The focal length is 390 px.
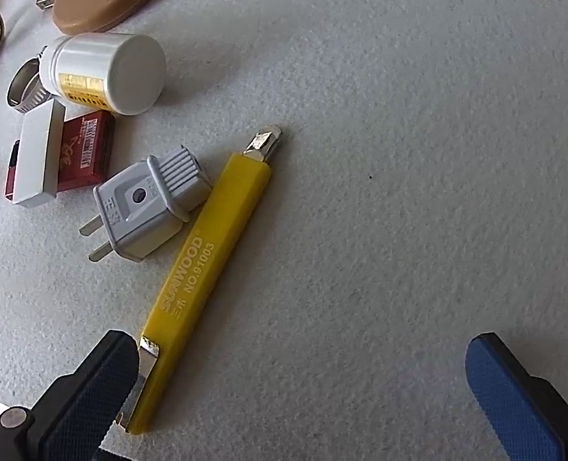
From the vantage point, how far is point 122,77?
0.161 m

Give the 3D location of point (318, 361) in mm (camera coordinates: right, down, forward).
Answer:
(12, 48, 138)

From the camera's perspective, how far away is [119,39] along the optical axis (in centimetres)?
15.7

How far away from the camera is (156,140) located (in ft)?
0.591

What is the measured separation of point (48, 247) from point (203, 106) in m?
0.111

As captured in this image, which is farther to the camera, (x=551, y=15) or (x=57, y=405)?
(x=551, y=15)

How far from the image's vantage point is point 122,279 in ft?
0.550

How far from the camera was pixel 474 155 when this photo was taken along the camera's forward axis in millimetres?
142

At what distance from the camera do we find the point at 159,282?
162 millimetres

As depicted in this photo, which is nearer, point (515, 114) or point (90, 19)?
point (515, 114)

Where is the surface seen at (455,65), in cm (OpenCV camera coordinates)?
(7.6, -7.4, 15.3)

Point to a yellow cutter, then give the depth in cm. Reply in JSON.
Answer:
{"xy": [206, 277], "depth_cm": 14.8}

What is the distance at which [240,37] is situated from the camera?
0.184 m

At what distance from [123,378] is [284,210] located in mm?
87

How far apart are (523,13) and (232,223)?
0.178 meters

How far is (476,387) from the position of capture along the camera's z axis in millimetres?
102

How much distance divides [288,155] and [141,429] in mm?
132

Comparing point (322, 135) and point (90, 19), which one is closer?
point (322, 135)
